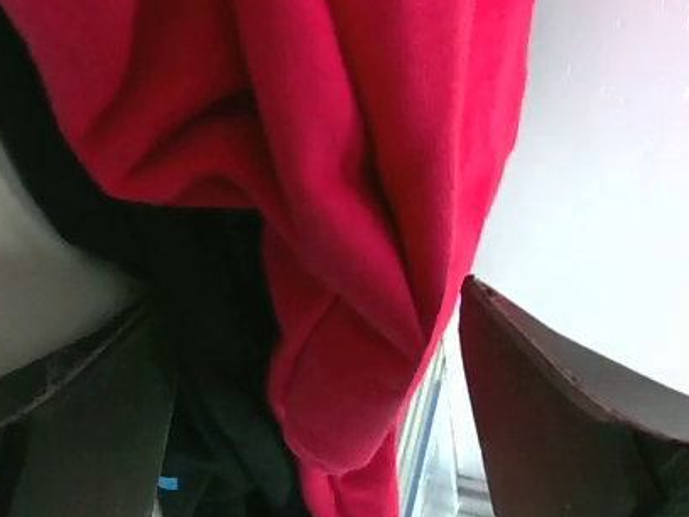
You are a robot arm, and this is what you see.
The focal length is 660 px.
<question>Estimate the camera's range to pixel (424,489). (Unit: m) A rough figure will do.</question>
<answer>Around 0.50 metres.</answer>
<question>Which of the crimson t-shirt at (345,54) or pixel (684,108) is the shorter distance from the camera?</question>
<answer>The crimson t-shirt at (345,54).</answer>
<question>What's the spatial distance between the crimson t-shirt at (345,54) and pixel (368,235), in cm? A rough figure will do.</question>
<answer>About 3 centimetres, straight-line.</answer>
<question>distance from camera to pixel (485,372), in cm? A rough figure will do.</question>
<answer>I'd estimate 13 centimetres.</answer>
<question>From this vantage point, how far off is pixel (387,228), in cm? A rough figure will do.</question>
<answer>10 centimetres, roughly.</answer>
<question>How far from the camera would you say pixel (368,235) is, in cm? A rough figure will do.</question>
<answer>10 centimetres, roughly.</answer>
